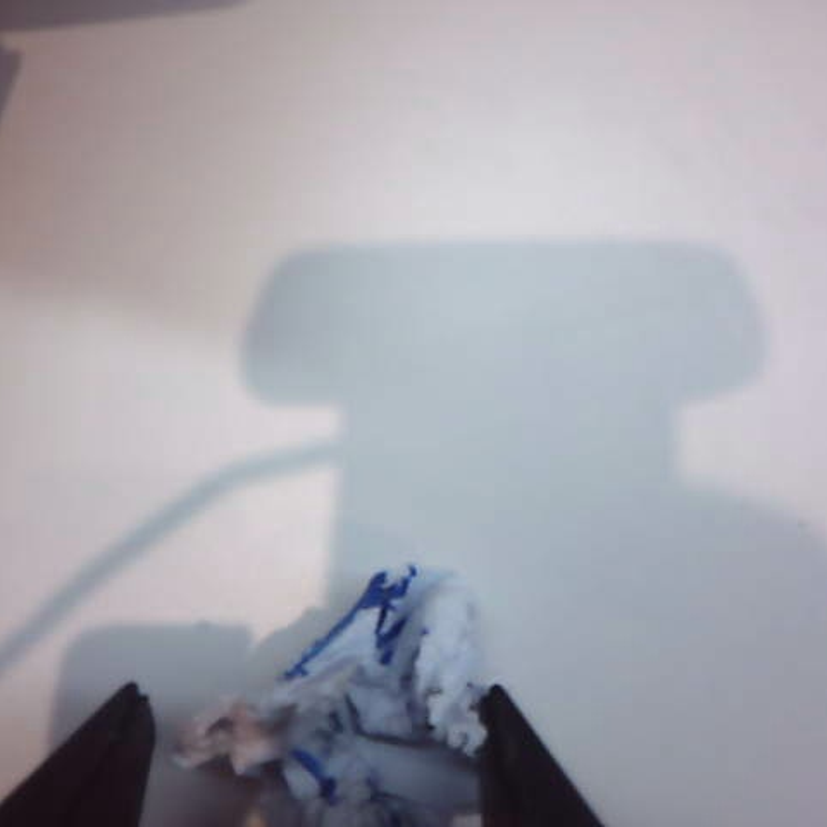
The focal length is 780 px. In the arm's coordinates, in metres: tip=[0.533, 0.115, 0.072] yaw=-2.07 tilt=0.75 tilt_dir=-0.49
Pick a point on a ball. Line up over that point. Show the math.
Ball: at (369, 705)
Going straight down, the gripper lands at: (332, 696)
Error right in the image ~ 0.005 m
Error up in the image ~ -0.002 m
Image right, in the arm's axes = (cos(yaw), sin(yaw)) = (cos(-2.07), sin(-2.07)) = (-0.479, -0.878)
Image up, in the arm's axes = (-sin(yaw), cos(yaw)) = (0.878, -0.479)
Move = error right * image right + error up * image up = 0.005 * (-0.479, -0.878) + (-0.002) * (0.878, -0.479) = (-0.004, -0.003) m
Goal = tip + move = (0.533, 0.115) + (-0.004, -0.003) = (0.529, 0.112) m
Distance to move = sqrt((-0.004)**2 + (-0.003)**2) = 0.005 m
Lined up to begin with (within 0.02 m)? 0.005 < 0.02, so yes
